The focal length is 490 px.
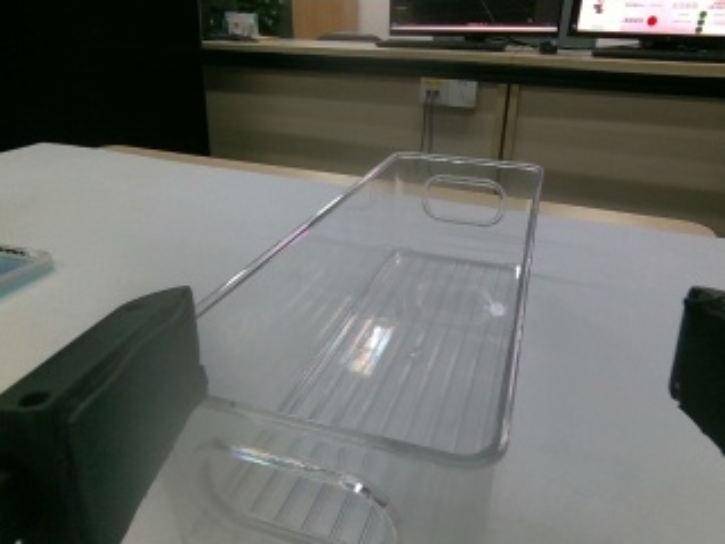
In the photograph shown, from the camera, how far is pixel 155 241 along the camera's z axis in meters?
0.39

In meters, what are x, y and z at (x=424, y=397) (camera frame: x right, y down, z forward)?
(0.029, 0.058, 0.226)

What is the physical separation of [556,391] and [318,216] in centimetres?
13.9

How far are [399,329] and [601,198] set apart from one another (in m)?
1.38

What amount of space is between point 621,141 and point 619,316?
1284mm

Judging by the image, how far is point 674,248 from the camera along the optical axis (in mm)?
370

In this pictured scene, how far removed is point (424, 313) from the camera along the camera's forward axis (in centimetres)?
28.9

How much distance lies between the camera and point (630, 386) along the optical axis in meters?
0.23

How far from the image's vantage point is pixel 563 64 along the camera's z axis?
1.07 m

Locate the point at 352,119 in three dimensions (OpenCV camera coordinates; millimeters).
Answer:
(-30, -490, 1580)

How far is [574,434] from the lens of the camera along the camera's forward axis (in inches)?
8.07

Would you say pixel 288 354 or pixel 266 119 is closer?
pixel 288 354

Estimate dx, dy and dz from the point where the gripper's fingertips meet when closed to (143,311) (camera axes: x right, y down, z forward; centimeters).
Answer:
(-5.0, 0.0, -3.1)

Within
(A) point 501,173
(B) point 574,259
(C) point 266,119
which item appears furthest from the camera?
(C) point 266,119

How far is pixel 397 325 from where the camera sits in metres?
0.28

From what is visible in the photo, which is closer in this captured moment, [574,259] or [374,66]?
[574,259]

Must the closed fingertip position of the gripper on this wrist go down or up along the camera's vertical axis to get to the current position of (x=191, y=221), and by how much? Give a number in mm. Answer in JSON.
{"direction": "up", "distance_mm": 49}

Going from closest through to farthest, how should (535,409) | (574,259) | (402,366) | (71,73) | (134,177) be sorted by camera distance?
(535,409) → (402,366) → (574,259) → (134,177) → (71,73)

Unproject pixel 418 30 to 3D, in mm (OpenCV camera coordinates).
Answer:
(202, -870, 1758)

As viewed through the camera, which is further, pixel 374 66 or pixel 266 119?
pixel 266 119

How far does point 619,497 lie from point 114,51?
4.187 ft

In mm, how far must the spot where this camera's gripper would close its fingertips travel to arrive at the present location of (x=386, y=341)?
156

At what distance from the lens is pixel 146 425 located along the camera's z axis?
7.5 cm

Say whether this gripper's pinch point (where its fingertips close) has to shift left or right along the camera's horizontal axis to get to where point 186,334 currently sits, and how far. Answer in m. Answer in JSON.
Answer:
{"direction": "left", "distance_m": 0.045}

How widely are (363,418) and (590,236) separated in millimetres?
269

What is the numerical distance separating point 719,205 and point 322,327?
1.50 m

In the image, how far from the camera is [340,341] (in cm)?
26.5
